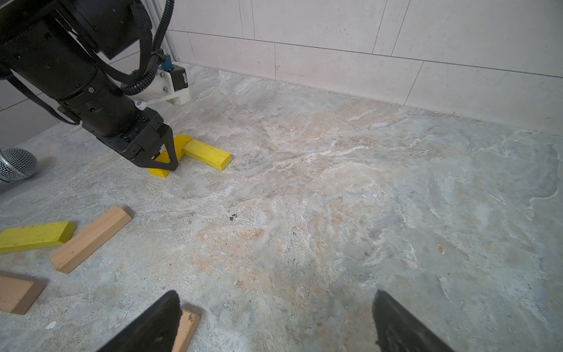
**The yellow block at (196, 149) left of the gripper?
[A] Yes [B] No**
[A]

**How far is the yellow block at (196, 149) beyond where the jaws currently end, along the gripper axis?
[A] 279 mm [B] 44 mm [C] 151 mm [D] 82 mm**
[A]

